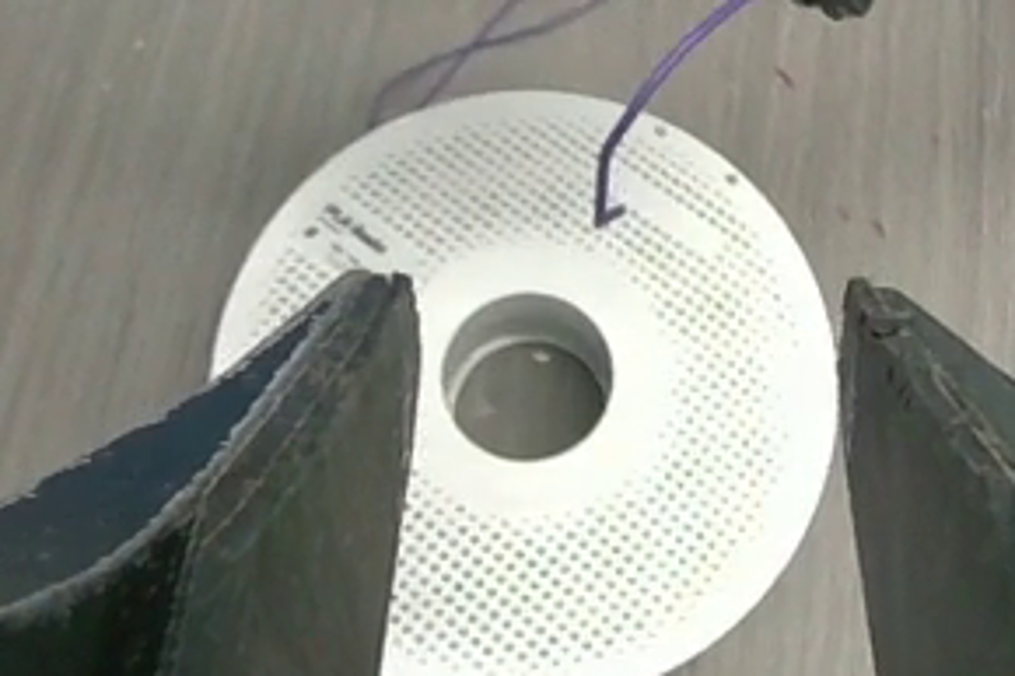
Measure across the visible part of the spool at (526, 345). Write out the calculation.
Real size ≈ 19.6 cm
Opposite edges: (403, 121), (695, 652)
Apparent size = √((695 - 403)² + (652 - 121)²) = 606 px
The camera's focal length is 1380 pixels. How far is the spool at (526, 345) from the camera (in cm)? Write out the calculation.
Depth = focal length · real size / apparent size = 1380 · 19.6 / 606 = 44.6 cm
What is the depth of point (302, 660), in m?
0.098
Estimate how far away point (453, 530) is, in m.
0.418
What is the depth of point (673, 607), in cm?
41.3
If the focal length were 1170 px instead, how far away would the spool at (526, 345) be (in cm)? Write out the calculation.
Depth = focal length · real size / apparent size = 1170 · 19.6 / 606 = 37.8 cm
